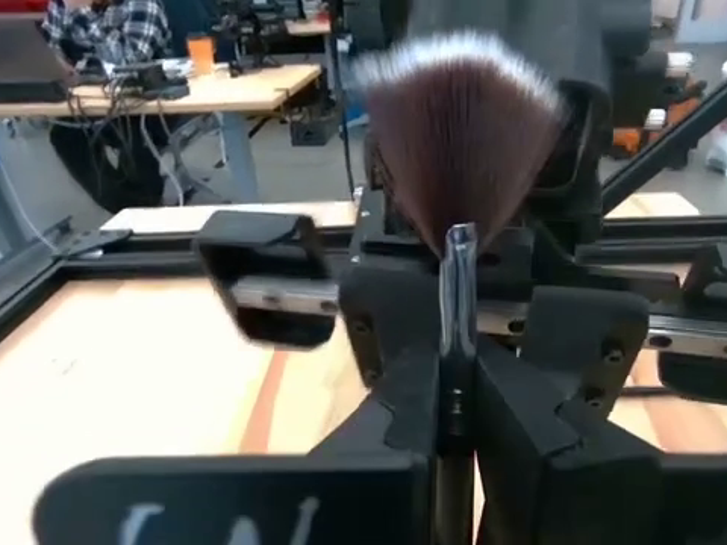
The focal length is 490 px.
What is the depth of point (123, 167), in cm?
206.0
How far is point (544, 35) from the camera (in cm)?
11.7
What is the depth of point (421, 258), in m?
0.14
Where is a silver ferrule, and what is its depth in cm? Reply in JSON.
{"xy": [456, 280], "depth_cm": 10.0}
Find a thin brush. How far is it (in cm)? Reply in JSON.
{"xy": [465, 111], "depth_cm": 9.8}
